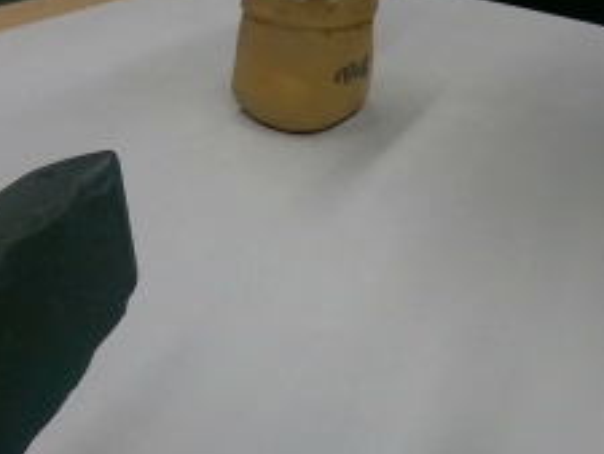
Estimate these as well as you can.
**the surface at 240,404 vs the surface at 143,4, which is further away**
surface at 143,4

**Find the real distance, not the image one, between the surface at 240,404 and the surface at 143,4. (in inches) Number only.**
15.8

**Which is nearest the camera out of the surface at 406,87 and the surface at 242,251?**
surface at 242,251

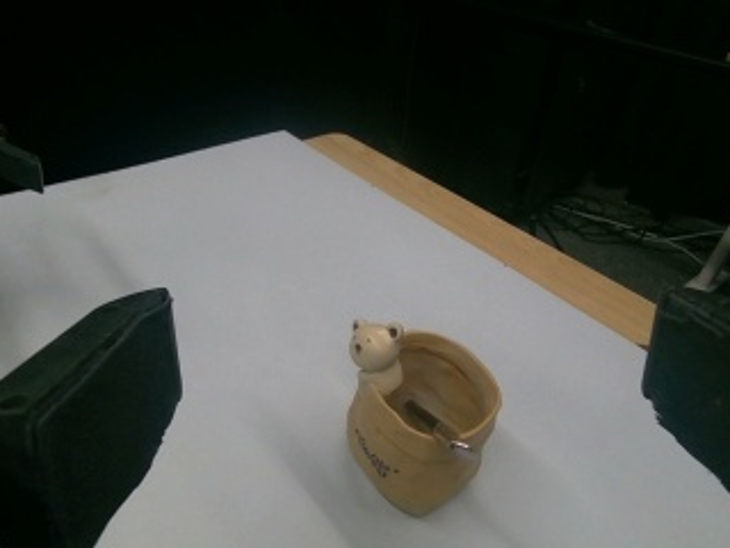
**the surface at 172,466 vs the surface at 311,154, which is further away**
surface at 311,154

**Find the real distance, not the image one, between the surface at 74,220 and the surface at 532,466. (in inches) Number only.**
18.8

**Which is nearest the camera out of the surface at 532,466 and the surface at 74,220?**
surface at 532,466

